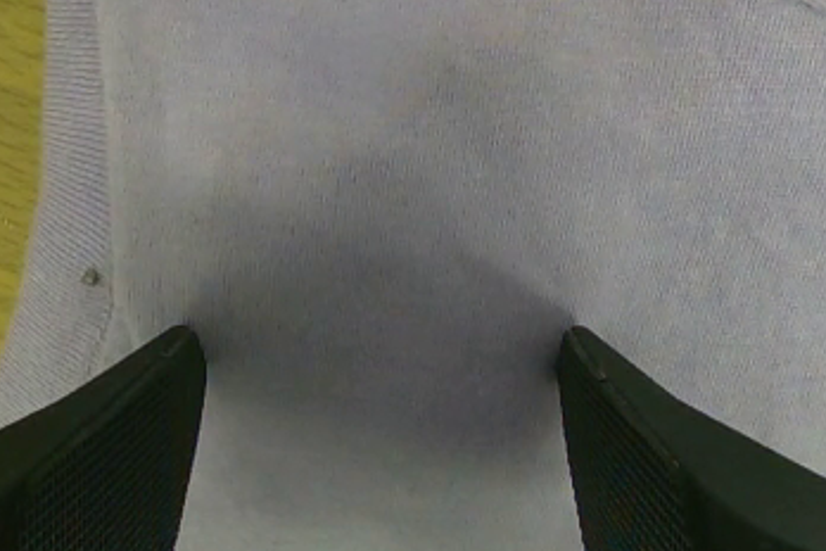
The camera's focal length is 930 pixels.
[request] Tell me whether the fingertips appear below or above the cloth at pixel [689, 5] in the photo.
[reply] Below
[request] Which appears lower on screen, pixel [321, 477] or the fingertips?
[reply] Pixel [321, 477]
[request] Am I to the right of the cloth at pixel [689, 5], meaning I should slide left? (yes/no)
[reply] No
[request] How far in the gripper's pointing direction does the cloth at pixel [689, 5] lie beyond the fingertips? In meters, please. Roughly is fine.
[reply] 0.03
